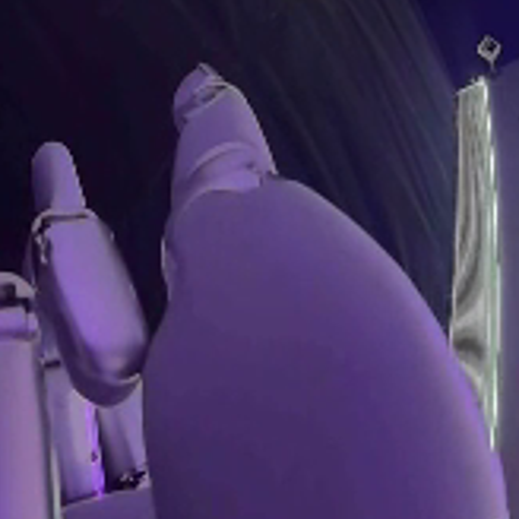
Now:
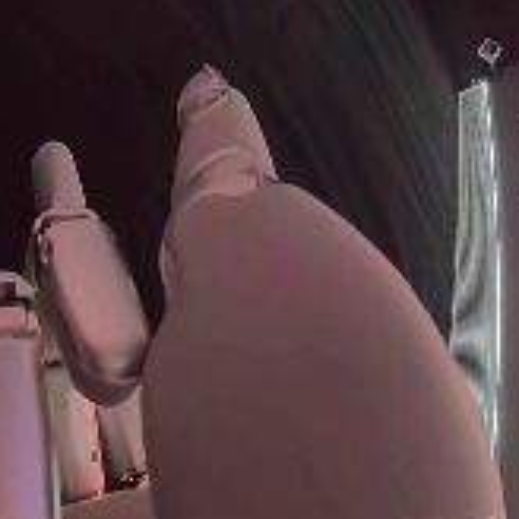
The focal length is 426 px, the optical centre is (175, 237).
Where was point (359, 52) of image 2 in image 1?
[357, 48]
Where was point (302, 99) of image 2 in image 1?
[300, 95]
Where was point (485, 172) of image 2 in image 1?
[484, 169]
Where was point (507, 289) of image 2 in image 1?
[507, 285]
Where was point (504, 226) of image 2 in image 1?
[503, 223]
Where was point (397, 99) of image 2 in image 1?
[395, 96]
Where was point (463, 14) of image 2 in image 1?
[462, 12]
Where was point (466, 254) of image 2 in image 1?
[465, 251]
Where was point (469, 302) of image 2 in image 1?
[468, 298]
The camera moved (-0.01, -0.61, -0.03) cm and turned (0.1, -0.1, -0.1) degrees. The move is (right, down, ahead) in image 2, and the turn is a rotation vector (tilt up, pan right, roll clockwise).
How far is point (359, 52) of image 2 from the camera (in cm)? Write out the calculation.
Same point in image 1: (357, 48)
Lens distortion: too large to triangulate
Depth ≈ 148.1 cm
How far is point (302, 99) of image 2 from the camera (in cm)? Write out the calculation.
Same point in image 1: (300, 95)
Lens distortion: too large to triangulate
Depth ≈ 107.7 cm
